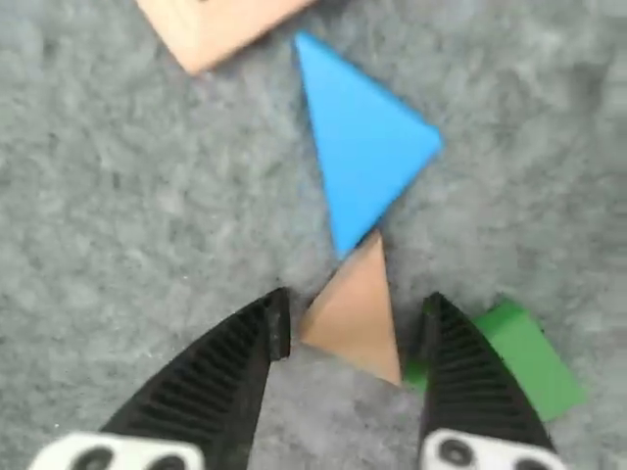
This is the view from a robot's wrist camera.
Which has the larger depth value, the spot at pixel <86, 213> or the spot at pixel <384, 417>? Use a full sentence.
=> Of the spot at pixel <86, 213> and the spot at pixel <384, 417>, the one sitting further away is the spot at pixel <384, 417>.
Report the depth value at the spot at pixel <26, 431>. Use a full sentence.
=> From where the picture was taken, the spot at pixel <26, 431> is about 142 mm away.
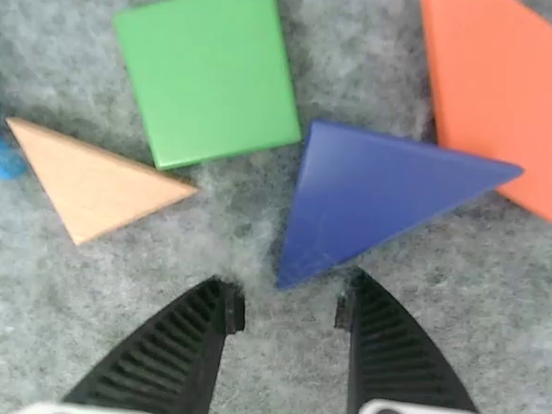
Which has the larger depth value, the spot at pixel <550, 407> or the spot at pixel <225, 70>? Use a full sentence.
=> Of the spot at pixel <550, 407> and the spot at pixel <225, 70>, the one sitting further away is the spot at pixel <550, 407>.
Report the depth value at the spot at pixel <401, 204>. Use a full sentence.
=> From where the picture was taken, the spot at pixel <401, 204> is about 103 mm away.
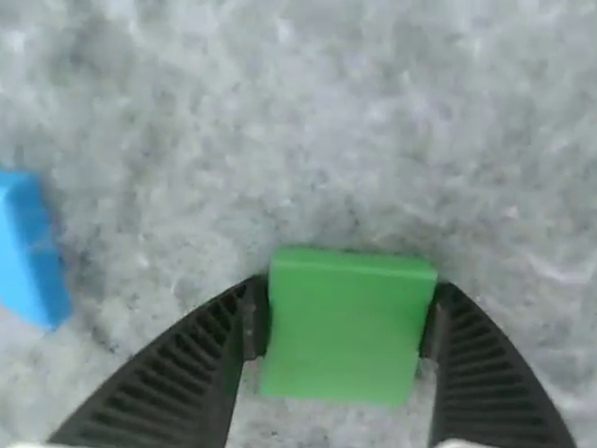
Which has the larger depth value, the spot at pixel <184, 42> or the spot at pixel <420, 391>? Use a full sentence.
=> Of the spot at pixel <184, 42> and the spot at pixel <420, 391>, the one sitting further away is the spot at pixel <420, 391>.
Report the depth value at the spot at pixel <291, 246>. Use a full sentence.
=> From where the picture was taken, the spot at pixel <291, 246> is about 111 mm away.
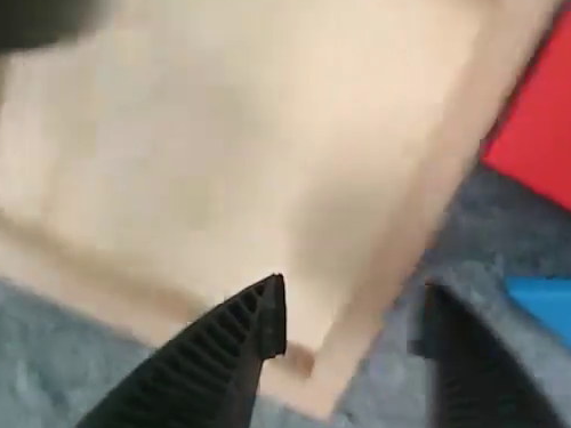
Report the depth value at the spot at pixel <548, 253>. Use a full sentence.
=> From where the picture was taken, the spot at pixel <548, 253> is about 124 mm away.
